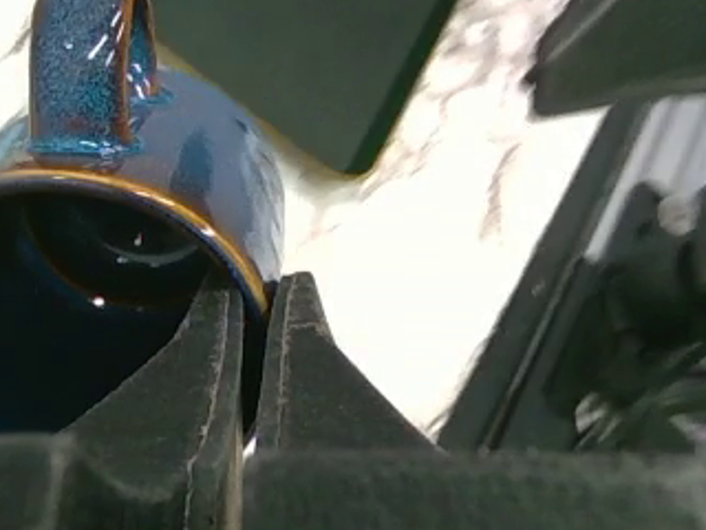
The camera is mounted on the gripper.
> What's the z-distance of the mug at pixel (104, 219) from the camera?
Approximately 17.4cm.
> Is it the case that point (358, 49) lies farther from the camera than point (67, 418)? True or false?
True.
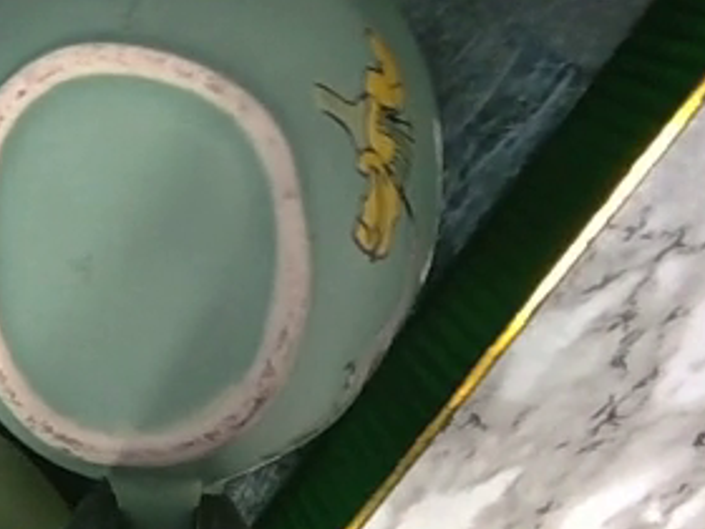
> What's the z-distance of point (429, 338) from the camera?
Approximately 17.4cm.
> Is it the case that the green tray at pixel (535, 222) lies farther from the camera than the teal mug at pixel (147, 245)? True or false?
True.
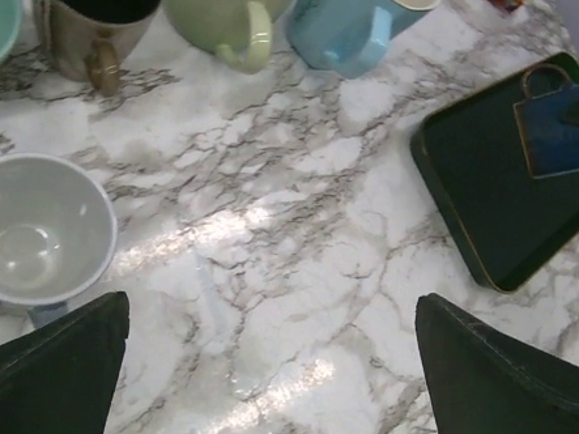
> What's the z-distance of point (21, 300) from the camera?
Approximately 21.8cm.
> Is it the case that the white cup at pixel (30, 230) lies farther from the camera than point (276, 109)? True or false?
False.
